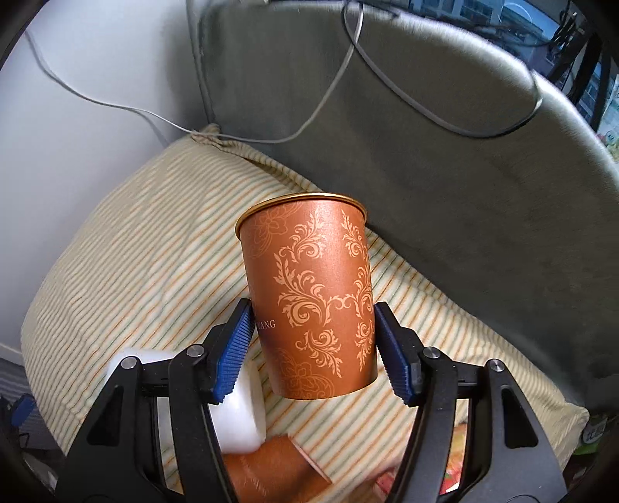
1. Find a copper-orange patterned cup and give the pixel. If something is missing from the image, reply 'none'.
(310, 298)
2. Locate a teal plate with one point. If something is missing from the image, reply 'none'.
none
